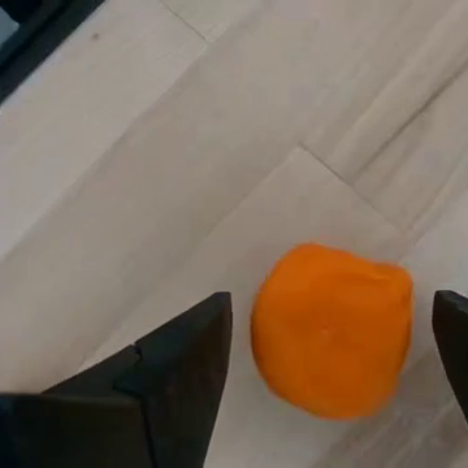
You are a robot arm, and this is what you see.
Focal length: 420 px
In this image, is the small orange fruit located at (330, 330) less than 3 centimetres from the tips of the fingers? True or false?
true

